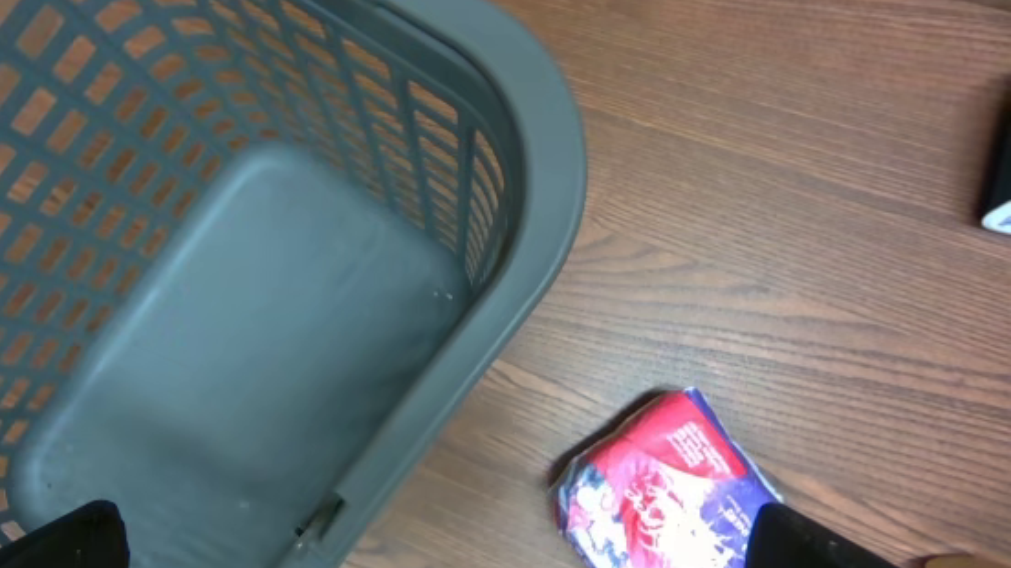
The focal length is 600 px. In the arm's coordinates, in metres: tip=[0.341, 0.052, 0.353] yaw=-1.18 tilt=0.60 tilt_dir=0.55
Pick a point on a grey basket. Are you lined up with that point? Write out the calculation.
Grey basket: pixel (88, 207)
Spot straight below the gripper: (475, 434)
Error right in the image ≈ -0.250 m
Error up in the image ≈ 0.145 m
Image right, in the arm's axes = (cos(yaw), sin(yaw)) = (cos(-1.18), sin(-1.18)) = (0.381, -0.925)
Image up, in the arm's axes = (-sin(yaw), cos(yaw)) = (0.925, 0.381)
Move = error right × image right + error up × image up = -0.250 × (0.381, -0.925) + 0.145 × (0.925, 0.381) = (0.039, 0.286) m
Target = tip + move = (0.341, 0.052) + (0.039, 0.286) = (0.380, 0.338) m
Length of the move = √(0.039² + 0.286²) = 0.289 m
Lined up (within 0.02 m)? 0.289 ≥ 0.02, so no
